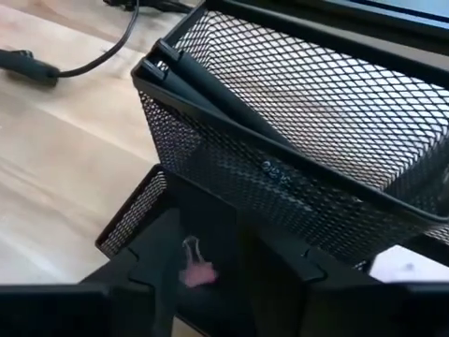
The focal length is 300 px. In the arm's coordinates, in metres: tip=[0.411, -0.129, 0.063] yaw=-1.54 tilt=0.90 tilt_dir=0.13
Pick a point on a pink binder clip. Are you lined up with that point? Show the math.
Pink binder clip: pixel (196, 262)
Spot straight below the gripper: (218, 264)
Gap right in the image ≈ -0.012 m
Gap up in the image ≈ 0.002 m
Image right, in the arm's axes = (cos(yaw), sin(yaw)) = (cos(-1.54), sin(-1.54)) = (0.031, -1.000)
Image up, in the arm's axes = (-sin(yaw), cos(yaw)) = (1.000, 0.031)
Move = gap right · image right + gap up · image up = -0.012 · (0.031, -1.000) + 0.002 · (1.000, 0.031) = (0.002, 0.012) m
Target = tip + move = (0.411, -0.129) + (0.002, 0.012) = (0.413, -0.117) m
Distance to move = √(0.002² + 0.012²) = 0.012 m
Lined up (within 0.02 m)? 0.012 < 0.02, so yes
